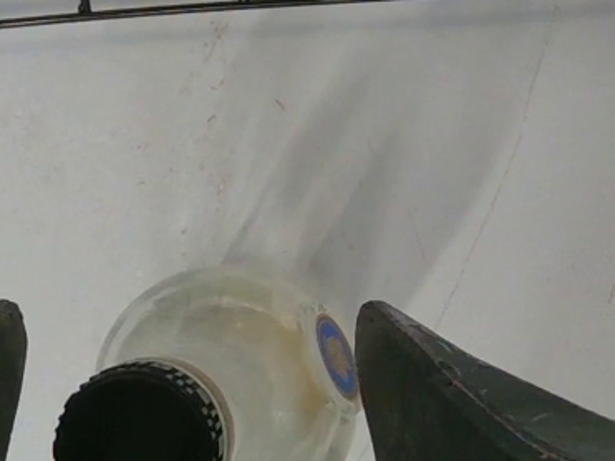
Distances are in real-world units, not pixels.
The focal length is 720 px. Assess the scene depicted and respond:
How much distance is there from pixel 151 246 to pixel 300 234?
0.079 metres

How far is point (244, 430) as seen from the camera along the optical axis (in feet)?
0.452

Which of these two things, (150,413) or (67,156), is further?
(67,156)

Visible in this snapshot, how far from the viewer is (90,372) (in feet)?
1.191

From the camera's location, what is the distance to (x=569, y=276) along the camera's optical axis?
37.2 centimetres

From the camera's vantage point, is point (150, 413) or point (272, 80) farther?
point (272, 80)

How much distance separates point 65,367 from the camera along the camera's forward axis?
363mm

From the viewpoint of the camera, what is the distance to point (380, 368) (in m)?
0.134

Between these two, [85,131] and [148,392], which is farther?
[85,131]

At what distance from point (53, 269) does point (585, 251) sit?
0.271 m

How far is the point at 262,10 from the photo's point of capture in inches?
15.50

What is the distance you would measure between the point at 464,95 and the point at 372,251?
0.095 metres

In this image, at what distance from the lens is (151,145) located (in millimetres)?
382

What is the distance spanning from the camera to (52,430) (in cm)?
35.8

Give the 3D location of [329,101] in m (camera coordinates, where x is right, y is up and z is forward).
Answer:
(0.010, 0.068, 0.386)

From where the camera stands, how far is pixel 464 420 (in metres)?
0.094

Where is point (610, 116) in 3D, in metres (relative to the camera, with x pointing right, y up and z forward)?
(0.149, 0.057, 0.384)

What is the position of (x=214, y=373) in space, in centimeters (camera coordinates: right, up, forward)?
(-1.9, -2.8, 13.9)

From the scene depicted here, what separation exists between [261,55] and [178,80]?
0.047m

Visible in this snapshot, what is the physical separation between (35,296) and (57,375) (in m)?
0.044

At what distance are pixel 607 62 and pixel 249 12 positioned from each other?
18.5 centimetres
